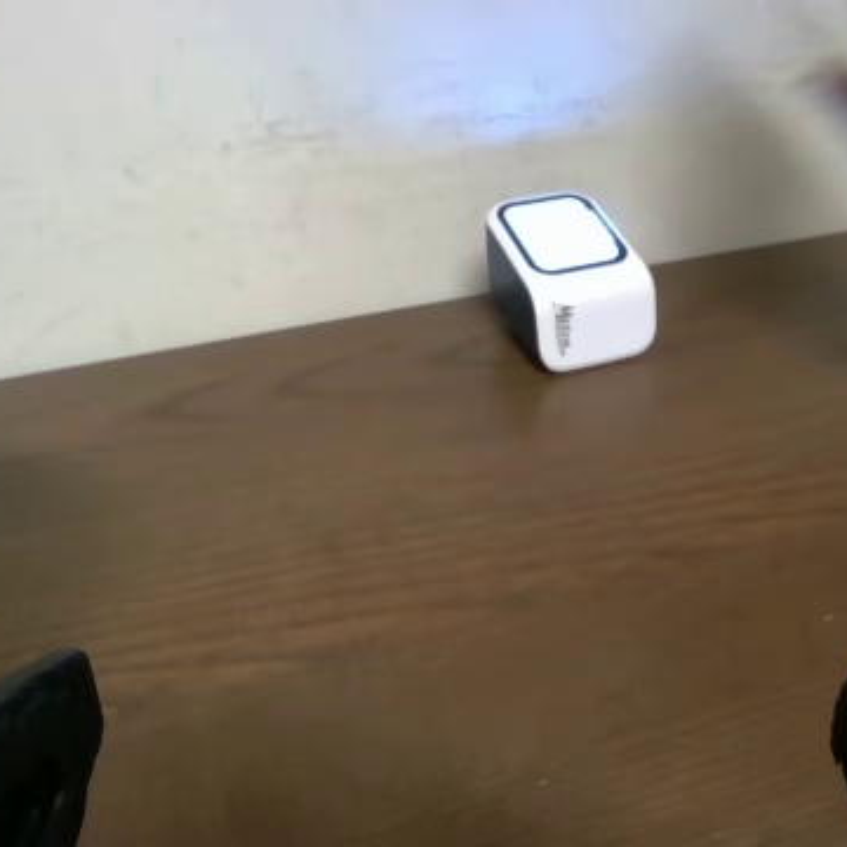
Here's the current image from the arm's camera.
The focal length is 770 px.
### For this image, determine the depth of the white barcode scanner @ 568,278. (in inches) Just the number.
19.5

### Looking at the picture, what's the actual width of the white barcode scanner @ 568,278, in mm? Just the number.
110

